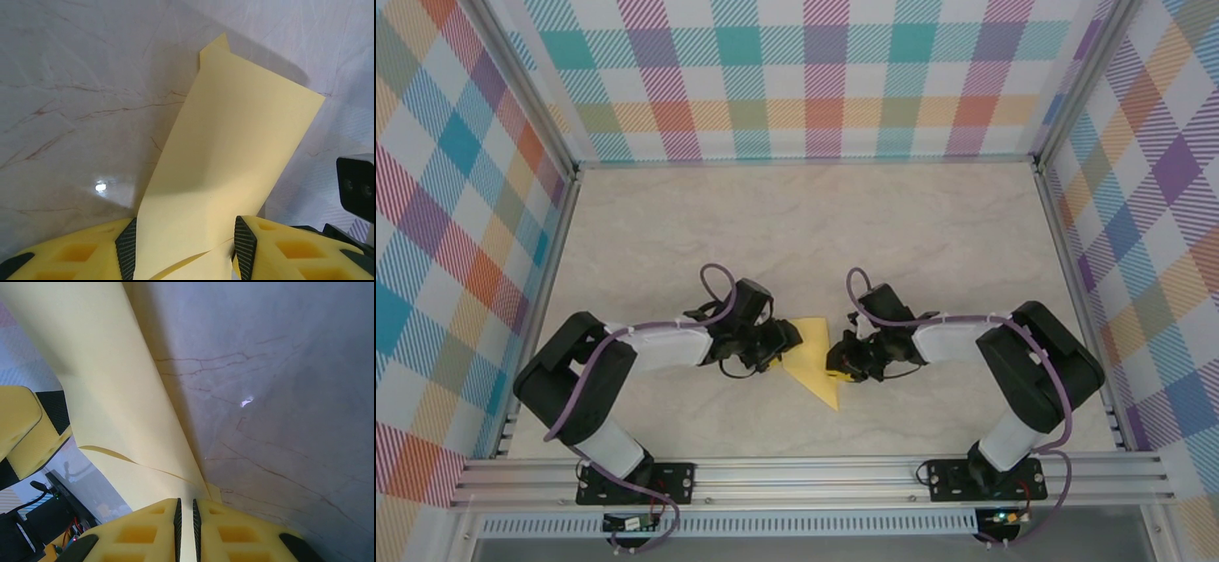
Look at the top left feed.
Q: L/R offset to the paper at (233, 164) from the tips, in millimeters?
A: Right: 25 mm.
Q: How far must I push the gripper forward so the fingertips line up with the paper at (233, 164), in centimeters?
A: 3.1 cm.
